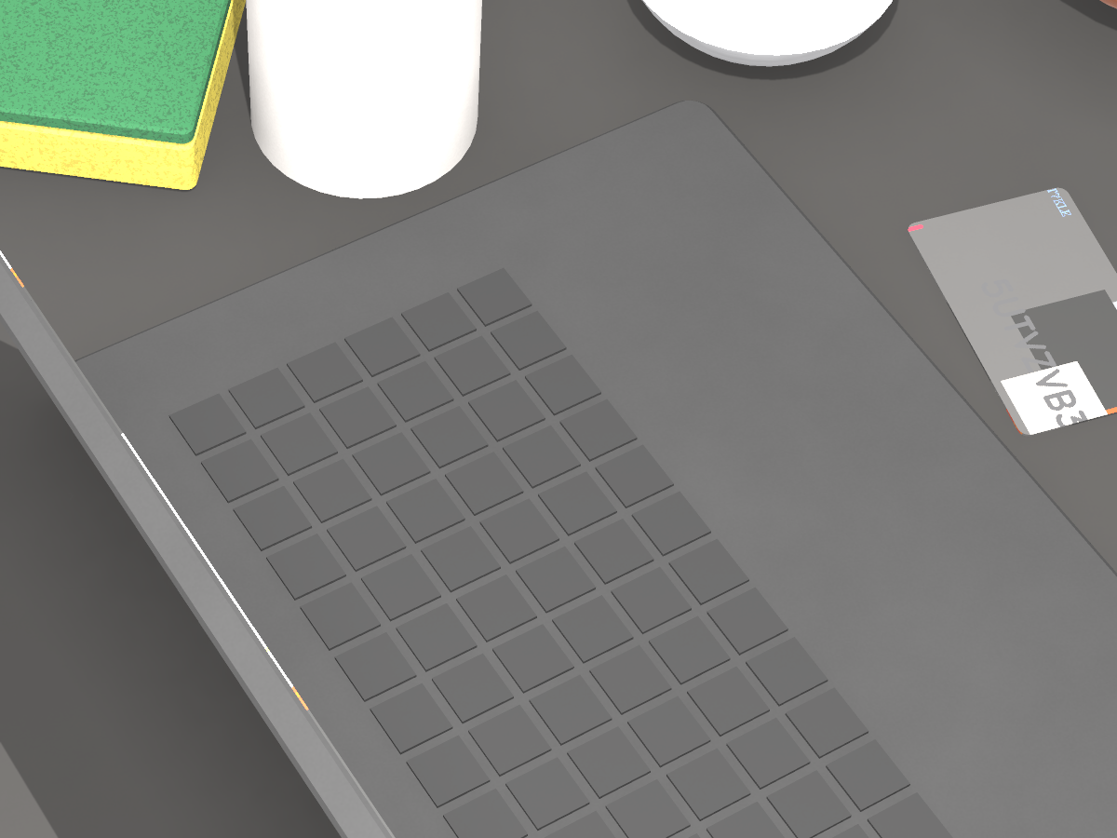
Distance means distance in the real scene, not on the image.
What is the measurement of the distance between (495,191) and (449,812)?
218 mm

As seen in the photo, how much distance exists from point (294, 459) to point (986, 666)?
201 mm

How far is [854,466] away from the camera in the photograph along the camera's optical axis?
92.1 cm

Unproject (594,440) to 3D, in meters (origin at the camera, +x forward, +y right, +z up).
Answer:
(0.922, 0.010, -0.006)

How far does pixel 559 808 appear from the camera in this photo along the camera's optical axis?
0.847 metres

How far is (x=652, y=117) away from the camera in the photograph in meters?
1.002

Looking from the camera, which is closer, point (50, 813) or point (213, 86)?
point (50, 813)

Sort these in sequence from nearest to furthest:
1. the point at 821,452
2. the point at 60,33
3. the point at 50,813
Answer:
the point at 50,813 → the point at 821,452 → the point at 60,33

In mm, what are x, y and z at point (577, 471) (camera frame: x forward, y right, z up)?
(916, 5, -15)

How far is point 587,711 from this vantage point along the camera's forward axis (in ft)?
2.839

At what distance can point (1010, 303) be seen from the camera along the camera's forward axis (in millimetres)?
977

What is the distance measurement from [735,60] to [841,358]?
4.67 inches

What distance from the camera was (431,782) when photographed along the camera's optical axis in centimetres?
85.0

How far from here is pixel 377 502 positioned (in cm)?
90.6

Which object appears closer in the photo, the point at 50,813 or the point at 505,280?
the point at 50,813

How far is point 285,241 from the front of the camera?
98.0cm

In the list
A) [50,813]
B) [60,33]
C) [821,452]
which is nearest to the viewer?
[50,813]

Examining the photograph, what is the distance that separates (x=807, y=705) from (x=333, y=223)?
0.223 metres

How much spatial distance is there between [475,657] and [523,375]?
99mm

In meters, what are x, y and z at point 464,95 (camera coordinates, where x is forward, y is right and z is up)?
(0.982, -0.029, 0.098)

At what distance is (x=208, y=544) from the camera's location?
89.5 centimetres

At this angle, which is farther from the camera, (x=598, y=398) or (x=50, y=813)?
(x=598, y=398)

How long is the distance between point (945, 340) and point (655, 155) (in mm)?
106
